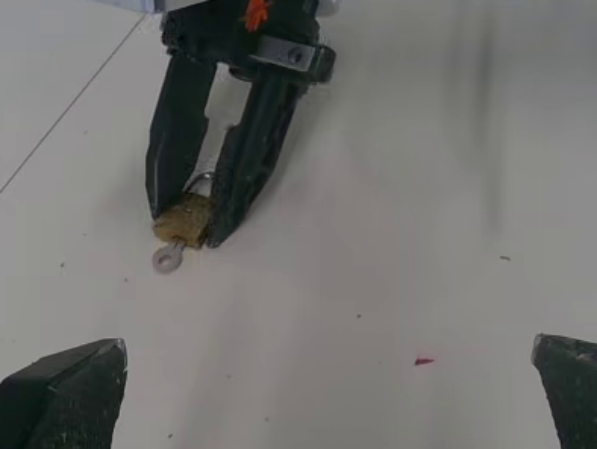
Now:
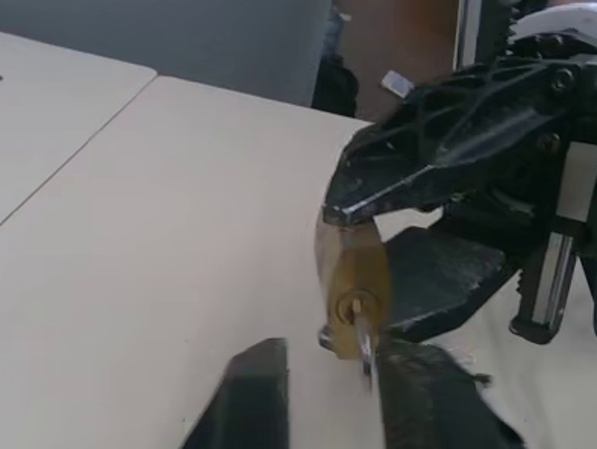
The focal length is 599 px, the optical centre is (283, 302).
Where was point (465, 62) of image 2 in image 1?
out of view
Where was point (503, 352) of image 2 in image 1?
out of view
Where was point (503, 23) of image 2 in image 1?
out of view
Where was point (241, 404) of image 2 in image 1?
on the gripper
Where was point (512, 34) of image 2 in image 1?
out of view
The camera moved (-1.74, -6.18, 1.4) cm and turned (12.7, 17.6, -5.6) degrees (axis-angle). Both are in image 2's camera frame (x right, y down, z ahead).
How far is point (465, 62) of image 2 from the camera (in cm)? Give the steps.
Same point in image 1: out of view, so can't triangulate
Depth ≈ 14.9 cm
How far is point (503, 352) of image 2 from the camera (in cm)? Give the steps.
Same point in image 1: out of view, so can't triangulate
Depth ≈ 33.5 cm
